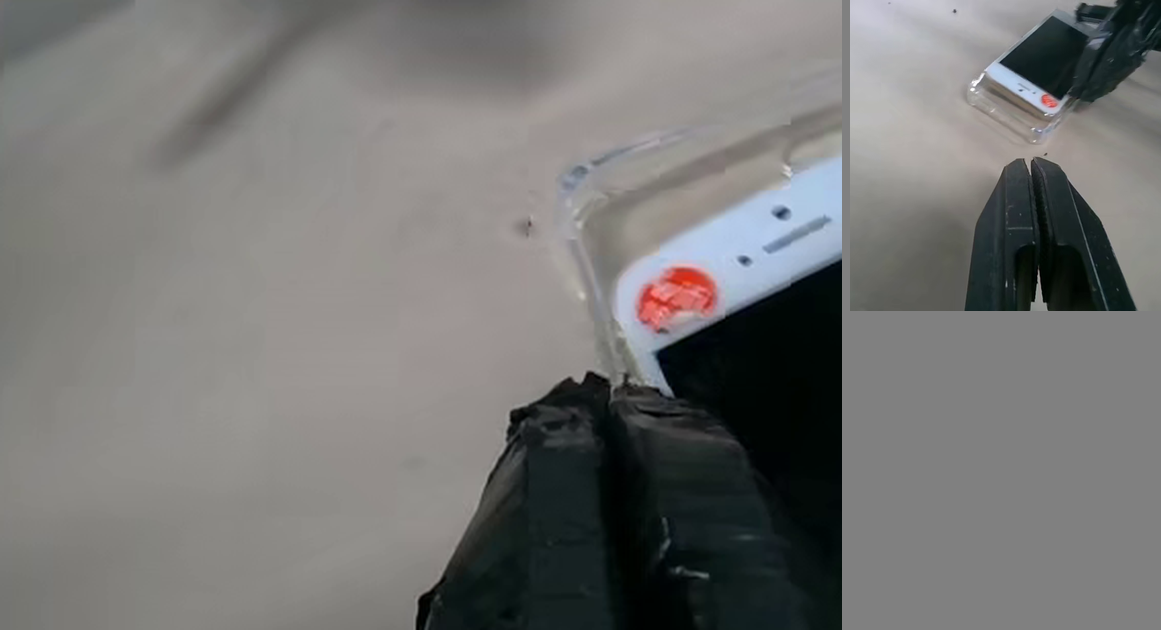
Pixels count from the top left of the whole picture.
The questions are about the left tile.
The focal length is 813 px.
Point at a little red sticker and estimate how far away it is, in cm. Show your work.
Pixel: (677, 297)
Edge pixels: (637, 310), (714, 281)
Apparent size = √((714 - 637)² + (310 - 281)²) = 82 px
True size ≈ 1.2 cm
Distance = focal length · true size / apparent size = 813 · 1.2 / 82 = 11.9 cm
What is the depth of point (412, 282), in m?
0.139
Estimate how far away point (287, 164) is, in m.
0.164
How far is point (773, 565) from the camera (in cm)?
6.0
